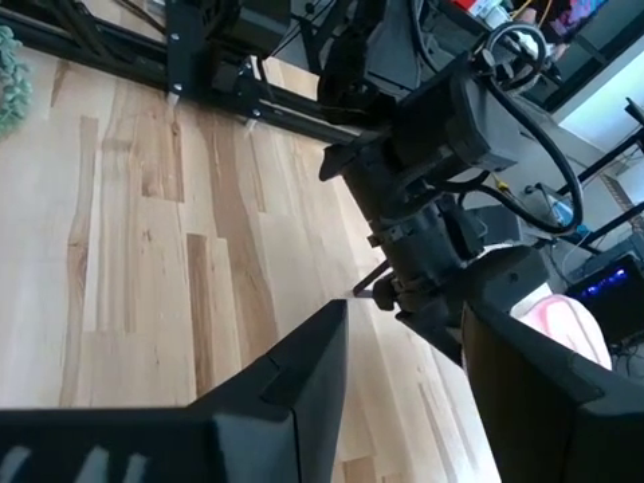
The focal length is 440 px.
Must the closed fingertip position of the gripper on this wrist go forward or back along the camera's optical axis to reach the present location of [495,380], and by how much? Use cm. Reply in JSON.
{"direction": "back", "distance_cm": 2.5}

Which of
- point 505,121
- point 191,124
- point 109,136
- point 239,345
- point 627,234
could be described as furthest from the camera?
point 627,234

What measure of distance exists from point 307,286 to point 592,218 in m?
3.601

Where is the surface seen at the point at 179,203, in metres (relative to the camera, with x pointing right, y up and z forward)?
(-0.155, 0.042, 0.498)

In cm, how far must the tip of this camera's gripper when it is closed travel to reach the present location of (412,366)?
46.1

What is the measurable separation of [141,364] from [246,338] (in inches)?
3.87

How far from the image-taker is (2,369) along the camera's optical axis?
1.099 feet

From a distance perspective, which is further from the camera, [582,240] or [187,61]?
[582,240]

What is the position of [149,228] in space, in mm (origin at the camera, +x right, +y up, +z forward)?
(-172, 13, 461)

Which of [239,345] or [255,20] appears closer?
[239,345]

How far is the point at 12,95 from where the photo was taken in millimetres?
447

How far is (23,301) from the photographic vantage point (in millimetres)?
367

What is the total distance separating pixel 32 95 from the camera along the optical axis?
480 mm

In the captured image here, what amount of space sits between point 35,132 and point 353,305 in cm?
38.0

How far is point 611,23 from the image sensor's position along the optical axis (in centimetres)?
389.6

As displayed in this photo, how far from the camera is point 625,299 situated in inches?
99.21

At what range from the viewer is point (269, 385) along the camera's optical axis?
0.065m

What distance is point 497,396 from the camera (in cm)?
8.1

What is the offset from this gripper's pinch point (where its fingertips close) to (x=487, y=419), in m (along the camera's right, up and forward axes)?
(0.011, -0.018, -0.021)

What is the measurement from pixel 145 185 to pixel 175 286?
0.407 feet

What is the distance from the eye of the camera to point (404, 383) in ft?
1.694

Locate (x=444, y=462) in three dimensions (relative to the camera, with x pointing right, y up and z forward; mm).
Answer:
(140, -251, 479)

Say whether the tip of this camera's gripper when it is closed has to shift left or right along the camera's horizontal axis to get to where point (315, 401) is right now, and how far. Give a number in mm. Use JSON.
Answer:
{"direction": "left", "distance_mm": 24}

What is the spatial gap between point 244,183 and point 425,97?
12.39 inches

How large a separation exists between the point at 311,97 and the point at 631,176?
396.9cm

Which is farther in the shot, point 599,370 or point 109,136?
point 109,136

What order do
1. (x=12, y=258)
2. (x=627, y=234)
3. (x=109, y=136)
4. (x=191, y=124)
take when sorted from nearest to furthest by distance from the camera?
(x=12, y=258) → (x=109, y=136) → (x=191, y=124) → (x=627, y=234)
